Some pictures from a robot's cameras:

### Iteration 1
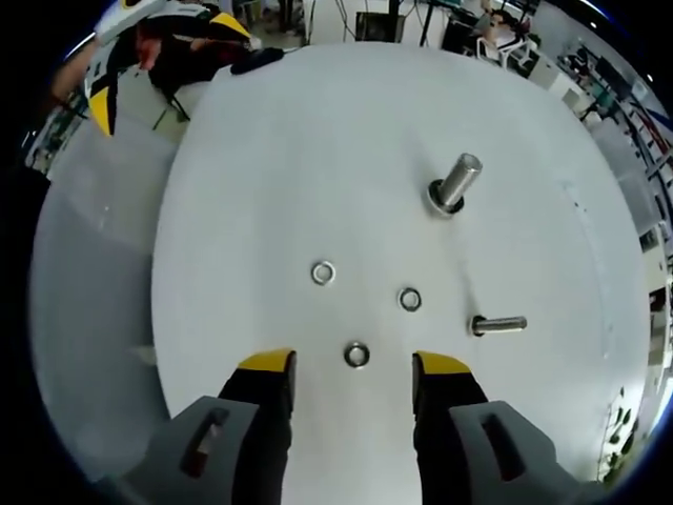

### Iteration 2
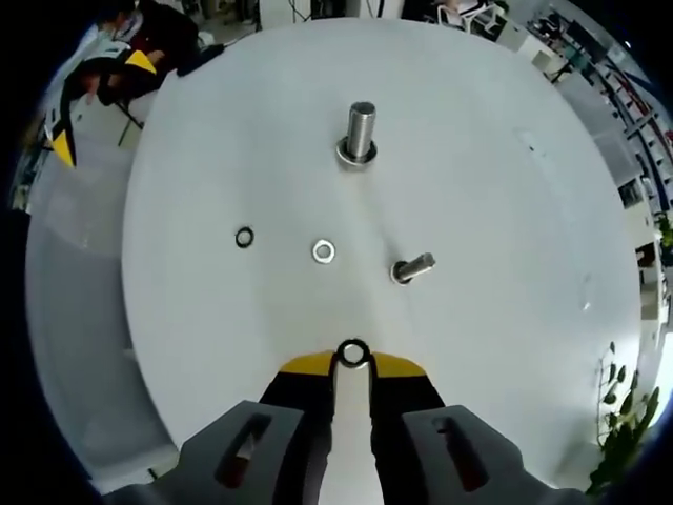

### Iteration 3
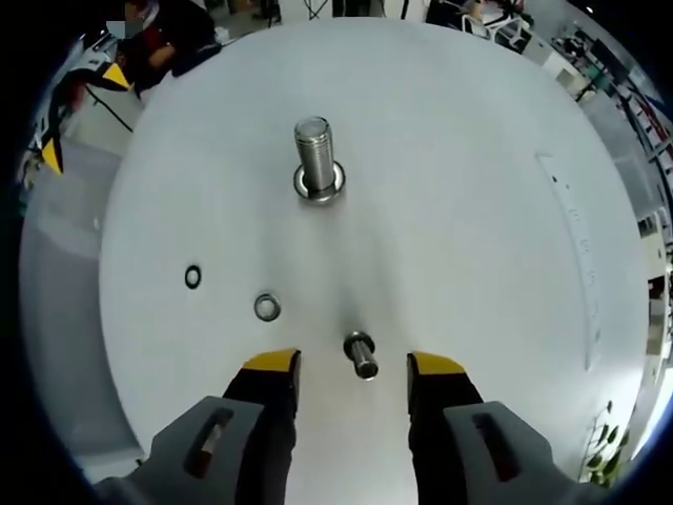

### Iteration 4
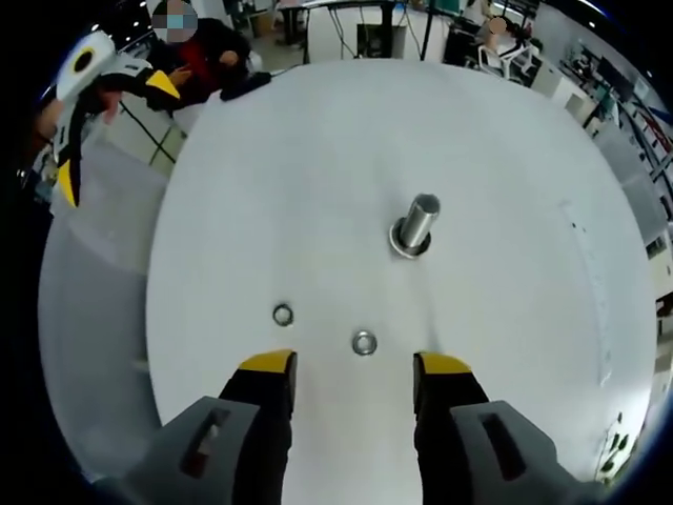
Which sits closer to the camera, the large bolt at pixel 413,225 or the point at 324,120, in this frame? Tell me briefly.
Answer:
The large bolt at pixel 413,225 is nearer the lens.
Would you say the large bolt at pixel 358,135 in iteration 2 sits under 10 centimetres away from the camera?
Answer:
No
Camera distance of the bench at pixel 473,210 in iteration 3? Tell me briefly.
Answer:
The camera is 16.3 centimetres from the bench at pixel 473,210 in iteration 3.
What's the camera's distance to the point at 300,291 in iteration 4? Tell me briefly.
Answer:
Somewhere near 18.2 centimetres.
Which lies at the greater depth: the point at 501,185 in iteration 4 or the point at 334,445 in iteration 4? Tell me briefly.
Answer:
The point at 501,185 in iteration 4 sits farther back.
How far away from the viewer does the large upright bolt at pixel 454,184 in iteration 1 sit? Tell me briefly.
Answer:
The depth is 14.6 centimetres.
